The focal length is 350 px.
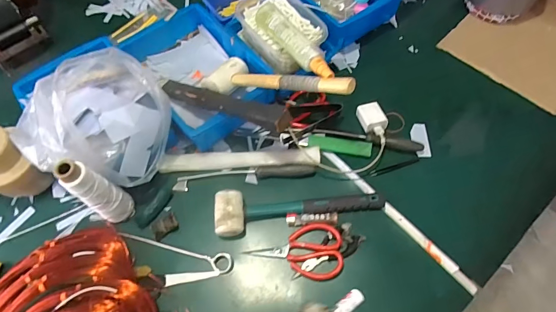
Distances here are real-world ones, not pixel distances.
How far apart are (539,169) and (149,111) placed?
0.667m

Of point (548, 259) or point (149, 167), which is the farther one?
point (548, 259)

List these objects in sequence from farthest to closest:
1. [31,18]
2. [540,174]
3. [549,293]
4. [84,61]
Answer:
[549,293] > [31,18] > [540,174] > [84,61]

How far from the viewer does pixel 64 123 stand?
48.3 cm

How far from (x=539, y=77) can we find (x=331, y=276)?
643 millimetres

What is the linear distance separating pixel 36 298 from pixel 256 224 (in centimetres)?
34.9

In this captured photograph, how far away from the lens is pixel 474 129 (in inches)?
26.25

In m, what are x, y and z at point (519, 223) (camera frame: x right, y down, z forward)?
(0.396, 0.112, 0.575)

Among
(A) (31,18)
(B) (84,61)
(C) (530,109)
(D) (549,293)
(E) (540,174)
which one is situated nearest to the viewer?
(B) (84,61)

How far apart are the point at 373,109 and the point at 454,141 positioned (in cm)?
17.0

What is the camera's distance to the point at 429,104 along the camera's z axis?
27.71 inches

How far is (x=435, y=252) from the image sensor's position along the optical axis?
0.567m

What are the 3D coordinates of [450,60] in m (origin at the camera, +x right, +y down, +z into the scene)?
(0.360, -0.199, 0.731)

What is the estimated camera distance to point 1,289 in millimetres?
546

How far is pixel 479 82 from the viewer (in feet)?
2.294

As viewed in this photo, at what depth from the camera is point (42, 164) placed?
0.528 m

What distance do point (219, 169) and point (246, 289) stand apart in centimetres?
21.7

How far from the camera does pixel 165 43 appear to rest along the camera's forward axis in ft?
2.416

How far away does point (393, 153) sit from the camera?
639 mm

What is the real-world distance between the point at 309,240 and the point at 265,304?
0.123m

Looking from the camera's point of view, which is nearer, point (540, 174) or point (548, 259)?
point (540, 174)

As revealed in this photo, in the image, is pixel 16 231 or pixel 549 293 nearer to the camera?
pixel 16 231

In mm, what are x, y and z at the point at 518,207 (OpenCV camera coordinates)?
(402, 86, 585)
